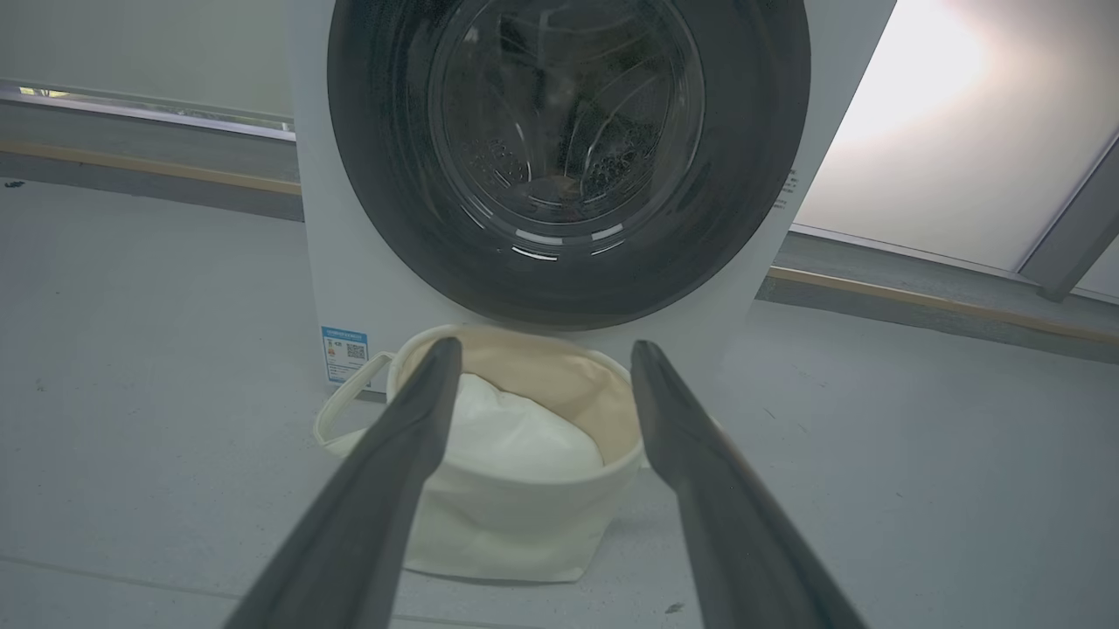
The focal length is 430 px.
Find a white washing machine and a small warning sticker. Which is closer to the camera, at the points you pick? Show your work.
White washing machine: at (565, 147), depth ≈ 52.3 cm
Small warning sticker: at (344, 343), depth ≈ 66.2 cm
Depths: 52.3 < 66.2
Answer: white washing machine
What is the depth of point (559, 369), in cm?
63.6
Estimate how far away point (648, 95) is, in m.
0.474
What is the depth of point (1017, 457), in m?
0.849
